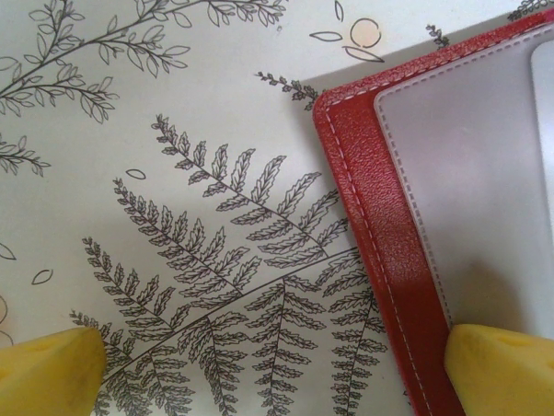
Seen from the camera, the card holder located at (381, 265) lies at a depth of 9.0cm.
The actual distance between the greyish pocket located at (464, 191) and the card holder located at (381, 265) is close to 2.7cm.
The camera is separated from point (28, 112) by 9.2cm.
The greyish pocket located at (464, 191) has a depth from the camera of 8.8cm.
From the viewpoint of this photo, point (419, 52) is 8.9cm away.
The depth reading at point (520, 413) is 6.8cm.
